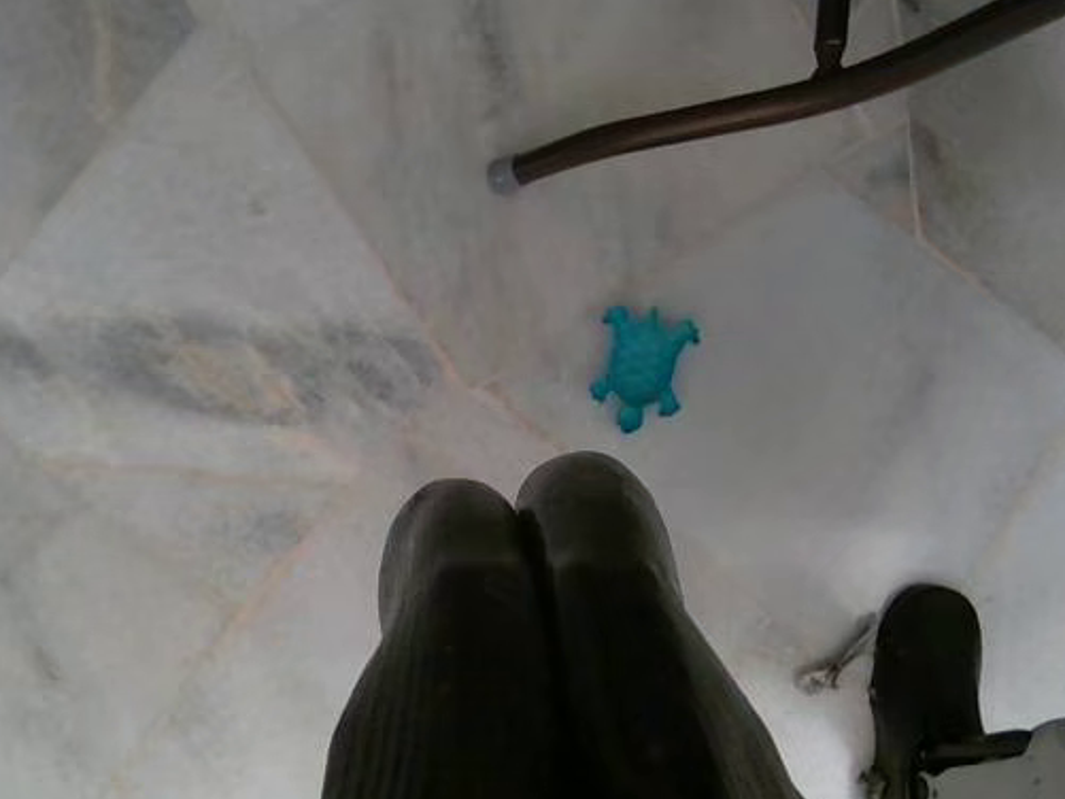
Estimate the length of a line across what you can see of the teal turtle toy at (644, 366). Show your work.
True size ≈ 9.2 cm
Endpoints: (632, 431), (655, 308)
Size in the image = sqrt((655 - 632)^2 + (431 - 308)^2) = 125 px
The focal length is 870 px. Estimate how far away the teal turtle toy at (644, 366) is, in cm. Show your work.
Distance from the camera = focal length * true size / size in the image = 870 * 9.2 / 125 = 64.0 cm
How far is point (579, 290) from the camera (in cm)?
65.0
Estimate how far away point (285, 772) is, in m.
0.65
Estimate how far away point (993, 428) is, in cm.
63.0
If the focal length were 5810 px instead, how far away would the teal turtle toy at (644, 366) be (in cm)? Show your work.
Distance from the camera = focal length * true size / size in the image = 5810 * 9.2 / 125 = 427.6 cm
